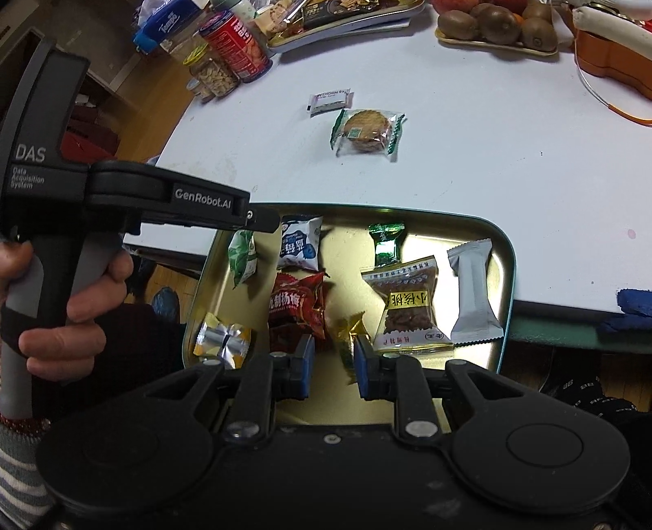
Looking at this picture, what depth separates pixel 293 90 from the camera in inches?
17.23

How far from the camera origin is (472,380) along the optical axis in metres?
0.08

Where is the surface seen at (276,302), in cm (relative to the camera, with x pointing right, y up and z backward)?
(-5.3, -3.2, -26.8)

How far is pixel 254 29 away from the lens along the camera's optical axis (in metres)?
0.44

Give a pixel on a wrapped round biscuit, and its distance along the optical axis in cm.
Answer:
(367, 131), 31.0 cm

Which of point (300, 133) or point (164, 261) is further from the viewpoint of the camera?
point (164, 261)

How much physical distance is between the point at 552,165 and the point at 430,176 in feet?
0.43

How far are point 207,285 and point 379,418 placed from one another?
23.9 centimetres

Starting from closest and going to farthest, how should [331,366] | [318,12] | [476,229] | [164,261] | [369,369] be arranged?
[369,369] < [476,229] < [331,366] < [318,12] < [164,261]

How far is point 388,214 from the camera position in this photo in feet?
0.86

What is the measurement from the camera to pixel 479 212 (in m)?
0.25

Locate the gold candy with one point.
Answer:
(346, 331)

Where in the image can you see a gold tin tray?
[504, 244]

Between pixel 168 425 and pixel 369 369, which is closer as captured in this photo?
pixel 168 425

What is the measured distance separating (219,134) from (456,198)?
42.6cm

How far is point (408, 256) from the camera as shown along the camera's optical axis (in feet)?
0.86

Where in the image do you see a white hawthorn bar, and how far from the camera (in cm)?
(329,101), 37.1 cm

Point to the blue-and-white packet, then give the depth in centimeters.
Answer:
(298, 244), 28.9 centimeters

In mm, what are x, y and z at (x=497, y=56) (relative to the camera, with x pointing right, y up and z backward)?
(225, 293, -299)

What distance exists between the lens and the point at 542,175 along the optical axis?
236 mm

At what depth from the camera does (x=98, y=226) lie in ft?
0.36

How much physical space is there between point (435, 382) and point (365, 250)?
0.666 feet
